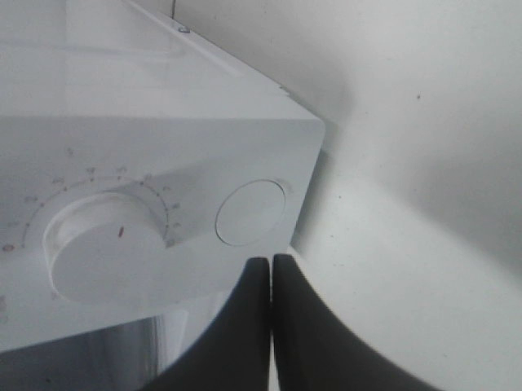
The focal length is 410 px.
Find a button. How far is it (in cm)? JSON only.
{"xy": [250, 212], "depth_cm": 17.8}
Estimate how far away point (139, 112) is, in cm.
13.8
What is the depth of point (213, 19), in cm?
30.1
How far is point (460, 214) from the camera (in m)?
0.144
